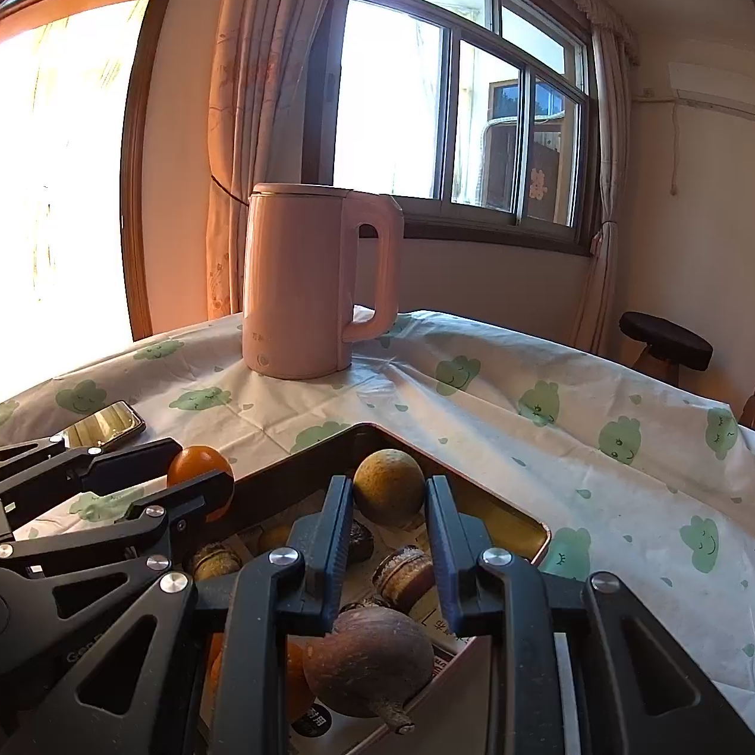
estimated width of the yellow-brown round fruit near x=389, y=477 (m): 0.023
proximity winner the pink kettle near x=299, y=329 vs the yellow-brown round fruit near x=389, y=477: yellow-brown round fruit
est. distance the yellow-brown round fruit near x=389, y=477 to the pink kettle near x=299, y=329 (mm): 301
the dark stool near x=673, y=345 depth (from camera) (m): 1.434
